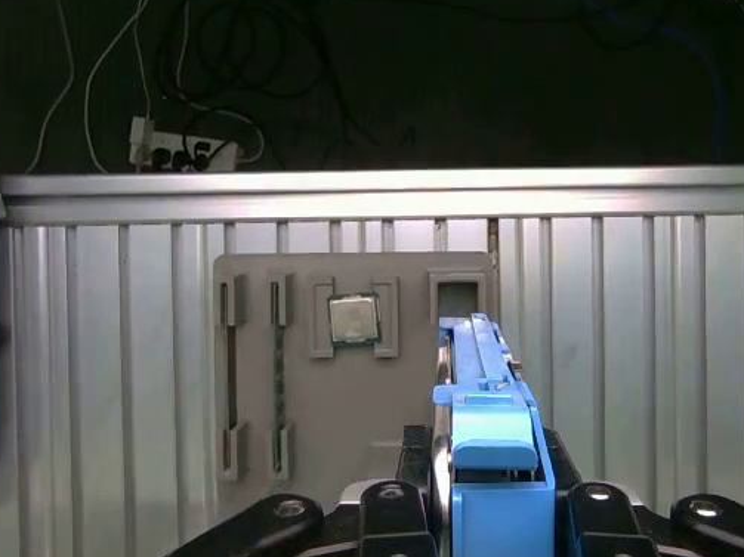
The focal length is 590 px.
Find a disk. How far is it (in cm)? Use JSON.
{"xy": [482, 359], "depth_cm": 17.1}
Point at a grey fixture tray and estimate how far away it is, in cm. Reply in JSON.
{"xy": [346, 417], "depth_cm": 43.6}
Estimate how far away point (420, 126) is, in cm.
127.3
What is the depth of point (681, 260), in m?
0.451
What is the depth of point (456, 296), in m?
0.434
